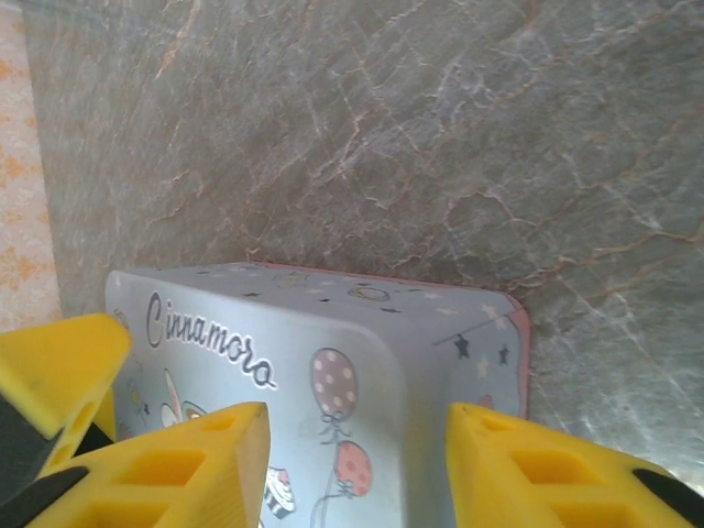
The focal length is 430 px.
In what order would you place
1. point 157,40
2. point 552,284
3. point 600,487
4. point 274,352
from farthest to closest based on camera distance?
point 157,40
point 552,284
point 274,352
point 600,487

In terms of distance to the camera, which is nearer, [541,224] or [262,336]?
[262,336]

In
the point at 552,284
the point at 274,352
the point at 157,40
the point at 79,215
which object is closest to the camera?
the point at 274,352

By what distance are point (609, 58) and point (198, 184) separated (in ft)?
0.792

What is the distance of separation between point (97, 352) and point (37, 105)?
579 millimetres

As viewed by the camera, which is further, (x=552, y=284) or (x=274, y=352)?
(x=552, y=284)

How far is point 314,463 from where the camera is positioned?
4.32 inches

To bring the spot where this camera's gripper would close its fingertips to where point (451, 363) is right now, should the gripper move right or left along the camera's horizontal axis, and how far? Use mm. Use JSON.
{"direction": "right", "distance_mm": 21}

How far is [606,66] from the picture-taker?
0.403ft

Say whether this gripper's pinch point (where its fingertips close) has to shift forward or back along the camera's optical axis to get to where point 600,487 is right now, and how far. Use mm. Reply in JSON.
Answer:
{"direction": "back", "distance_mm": 33}

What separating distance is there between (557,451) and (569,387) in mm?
75

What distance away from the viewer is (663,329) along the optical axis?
0.388 ft

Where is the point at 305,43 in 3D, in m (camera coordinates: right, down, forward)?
(-0.025, -0.105, 0.206)

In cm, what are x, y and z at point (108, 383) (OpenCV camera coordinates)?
(-7.8, 3.9, 13.4)

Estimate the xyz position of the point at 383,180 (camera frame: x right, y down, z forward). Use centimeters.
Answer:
(1.1, -3.3, 18.1)

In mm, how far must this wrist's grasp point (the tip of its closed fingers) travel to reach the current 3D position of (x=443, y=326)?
30

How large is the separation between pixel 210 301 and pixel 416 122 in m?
0.102

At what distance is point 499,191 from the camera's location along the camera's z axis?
0.147m

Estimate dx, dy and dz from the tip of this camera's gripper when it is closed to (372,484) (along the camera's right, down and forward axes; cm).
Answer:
(0.3, 1.5, 0.3)

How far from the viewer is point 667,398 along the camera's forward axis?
0.390ft

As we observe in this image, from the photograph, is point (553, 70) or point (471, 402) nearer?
point (471, 402)

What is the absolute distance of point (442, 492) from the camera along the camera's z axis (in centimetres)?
9.9

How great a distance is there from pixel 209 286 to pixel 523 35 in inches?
5.26

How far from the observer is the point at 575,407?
0.444 ft

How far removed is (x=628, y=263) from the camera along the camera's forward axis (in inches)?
4.84

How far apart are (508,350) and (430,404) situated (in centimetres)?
4.6

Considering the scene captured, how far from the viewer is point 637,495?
5.8 cm
